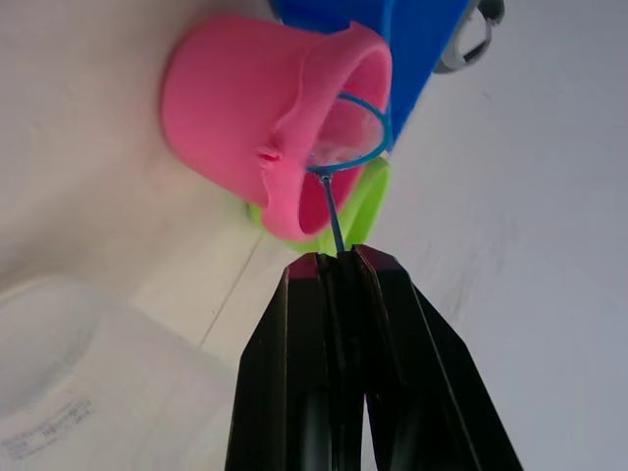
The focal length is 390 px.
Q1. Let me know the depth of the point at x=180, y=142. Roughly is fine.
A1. 212 mm.

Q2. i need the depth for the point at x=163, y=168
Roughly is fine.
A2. Roughly 239 mm from the viewpoint.

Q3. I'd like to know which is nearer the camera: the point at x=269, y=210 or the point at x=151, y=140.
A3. The point at x=269, y=210 is nearer.

